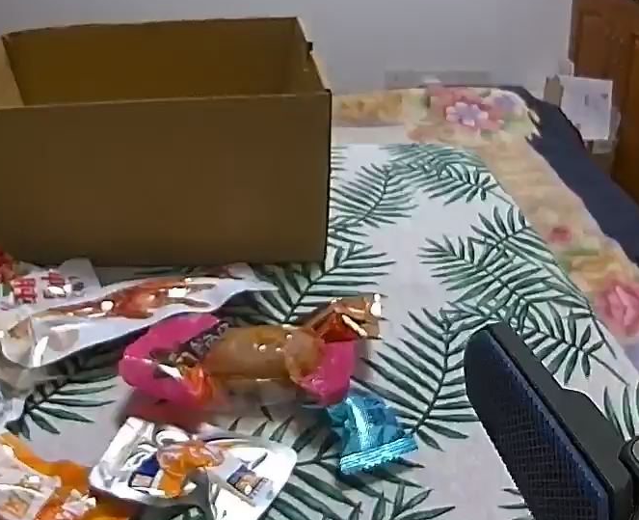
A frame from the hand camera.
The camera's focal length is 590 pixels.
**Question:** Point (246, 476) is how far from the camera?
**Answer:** about 0.254 m

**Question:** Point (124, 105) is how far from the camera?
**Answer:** about 0.325 m

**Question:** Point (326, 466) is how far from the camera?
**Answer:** about 0.272 m

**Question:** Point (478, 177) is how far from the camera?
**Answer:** about 0.524 m

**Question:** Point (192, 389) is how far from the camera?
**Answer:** about 0.276 m

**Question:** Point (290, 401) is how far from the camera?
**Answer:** about 0.306 m

